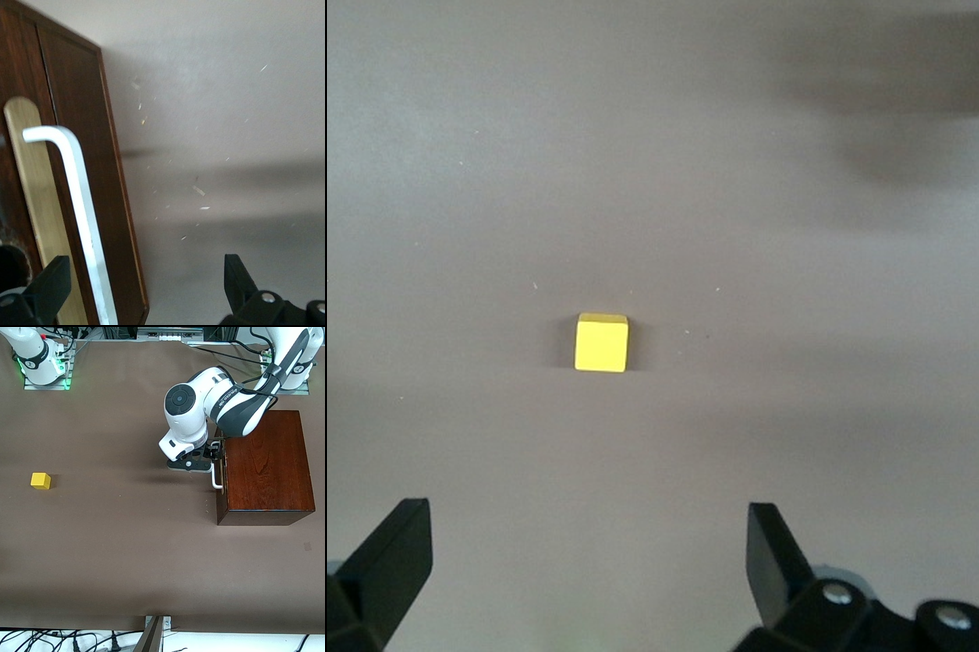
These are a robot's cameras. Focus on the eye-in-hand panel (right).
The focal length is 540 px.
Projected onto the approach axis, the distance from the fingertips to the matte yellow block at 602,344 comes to 369 millimetres.
